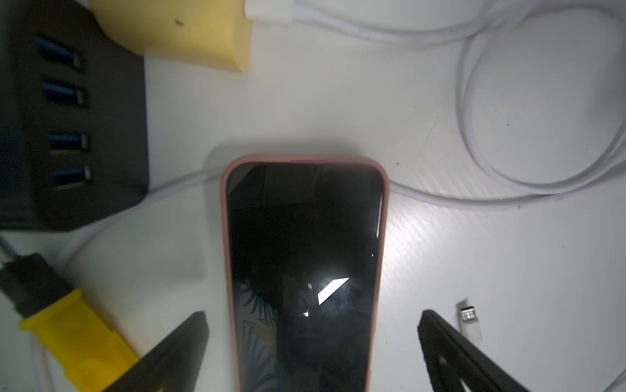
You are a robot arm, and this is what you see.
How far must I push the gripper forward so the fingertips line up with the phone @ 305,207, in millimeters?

22 millimeters

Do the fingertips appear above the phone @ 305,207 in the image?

no

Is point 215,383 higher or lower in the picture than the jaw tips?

lower

